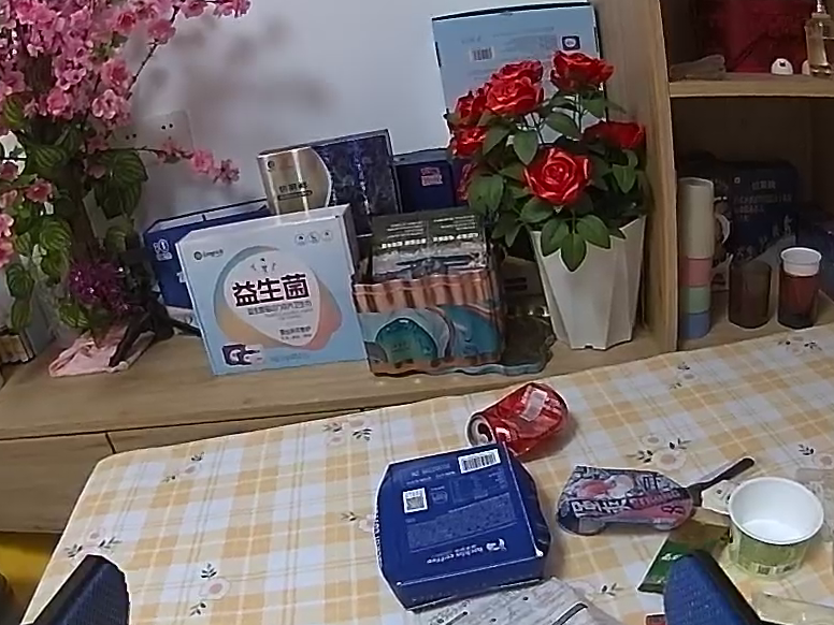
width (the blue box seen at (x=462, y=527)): 14 centimetres.
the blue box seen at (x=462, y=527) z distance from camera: 55 centimetres.
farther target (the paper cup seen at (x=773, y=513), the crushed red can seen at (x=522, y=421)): The crushed red can.
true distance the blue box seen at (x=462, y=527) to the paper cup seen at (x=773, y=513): 28 centimetres.
